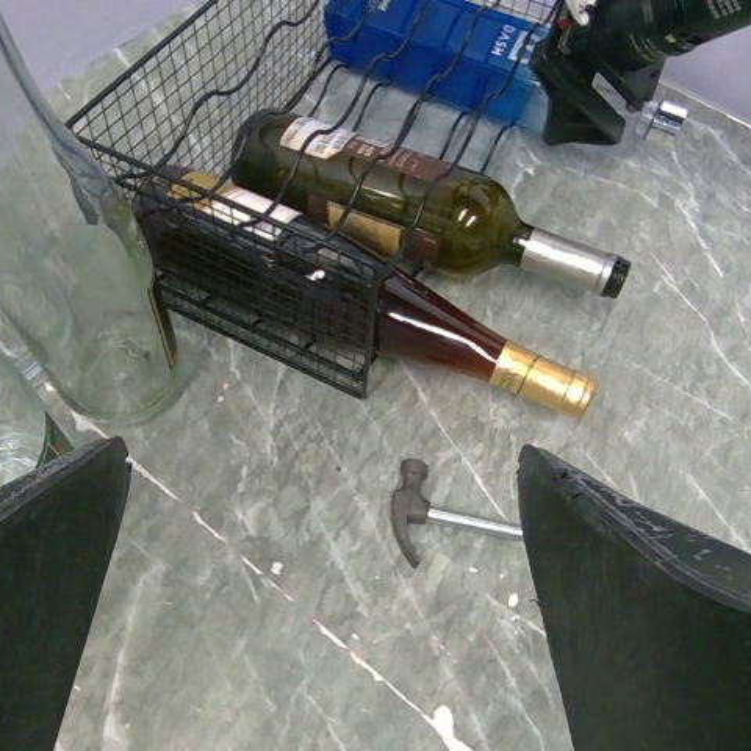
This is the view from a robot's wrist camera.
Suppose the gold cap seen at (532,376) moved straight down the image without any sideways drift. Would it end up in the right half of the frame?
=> yes
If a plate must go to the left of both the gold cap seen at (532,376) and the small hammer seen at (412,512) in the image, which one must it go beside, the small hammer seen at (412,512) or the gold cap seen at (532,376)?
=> the small hammer
